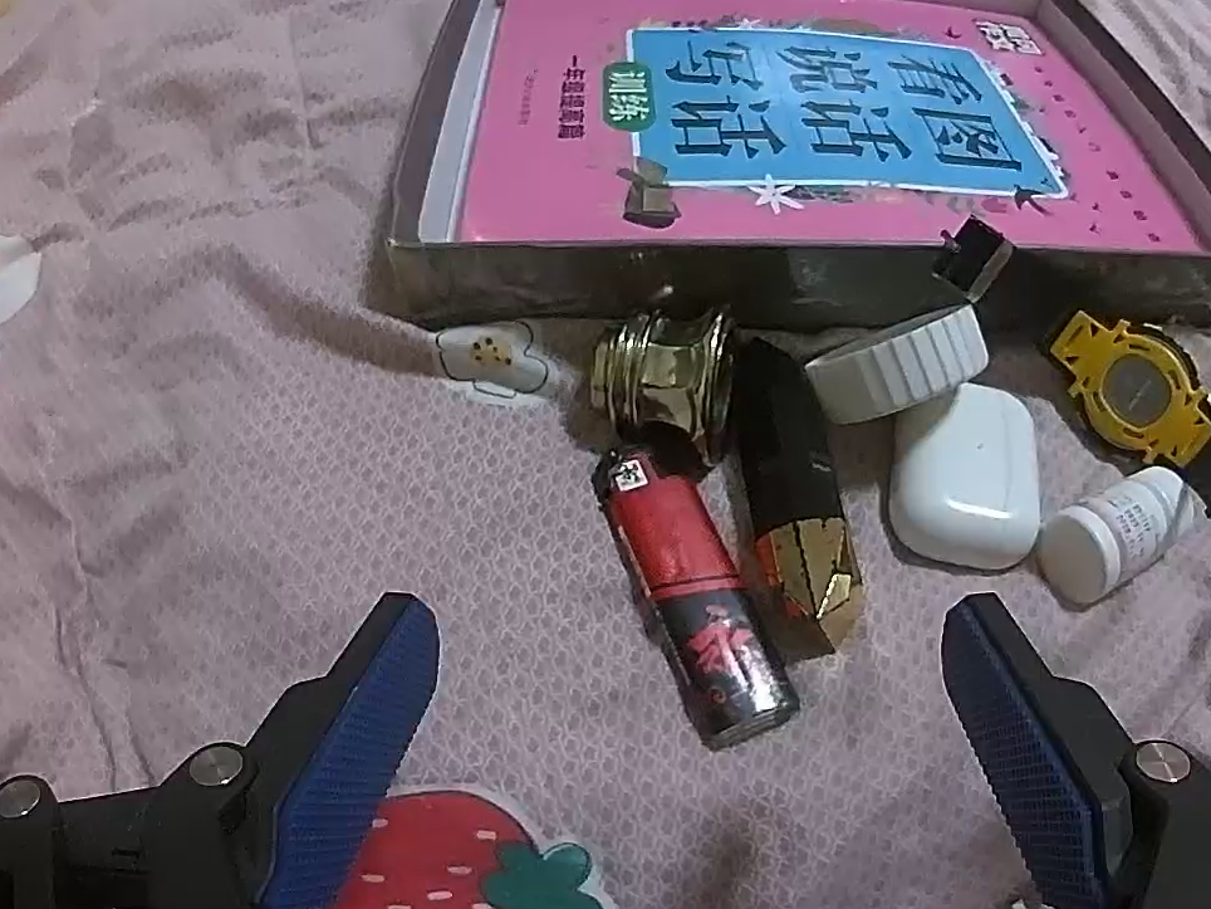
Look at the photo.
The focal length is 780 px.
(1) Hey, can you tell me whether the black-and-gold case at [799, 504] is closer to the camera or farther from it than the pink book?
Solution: closer
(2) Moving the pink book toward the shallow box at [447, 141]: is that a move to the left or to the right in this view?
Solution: left
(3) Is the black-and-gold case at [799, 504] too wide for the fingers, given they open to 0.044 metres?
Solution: nope
